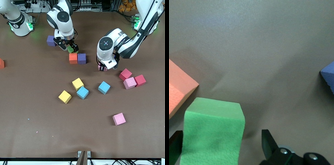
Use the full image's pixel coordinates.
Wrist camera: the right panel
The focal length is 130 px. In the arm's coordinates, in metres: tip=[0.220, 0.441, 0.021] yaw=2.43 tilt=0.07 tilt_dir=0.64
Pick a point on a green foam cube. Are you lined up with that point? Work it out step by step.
Green foam cube: at (213, 134)
Spot straight below the gripper: (222, 131)
Error right in the image ≈ -0.007 m
Error up in the image ≈ 0.017 m (measured in the arm's xy plane; from this camera angle, the point appears below the landing spot)
Image right, in the arm's axes = (cos(yaw), sin(yaw)) = (cos(2.43), sin(2.43)) = (-0.757, 0.653)
Image up, in the arm's axes = (-sin(yaw), cos(yaw)) = (-0.653, -0.757)
Move = error right * image right + error up * image up = -0.007 * (-0.757, 0.653) + 0.017 * (-0.653, -0.757) = (-0.006, -0.017) m
New position = tip + move = (0.220, 0.441) + (-0.006, -0.017) = (0.214, 0.424) m
Length of the move = sqrt((-0.006)^2 + (-0.017)^2) = 0.018 m
Lined up (within 0.02 m)? 0.018 < 0.02, so yes
